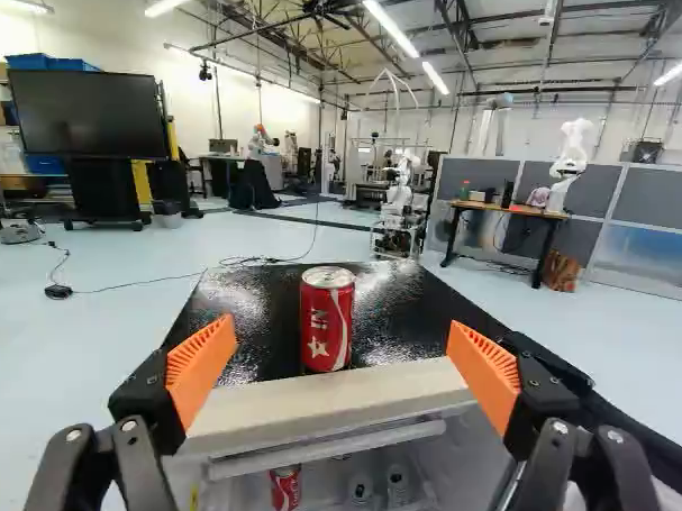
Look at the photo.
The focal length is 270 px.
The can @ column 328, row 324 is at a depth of 30 cm.
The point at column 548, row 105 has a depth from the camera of 642 cm.
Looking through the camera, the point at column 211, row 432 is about 24 cm away.
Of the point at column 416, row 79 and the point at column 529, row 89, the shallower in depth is the point at column 529, row 89.
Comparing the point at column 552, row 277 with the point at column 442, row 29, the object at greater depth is the point at column 442, row 29.
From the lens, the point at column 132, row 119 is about 305 cm away.
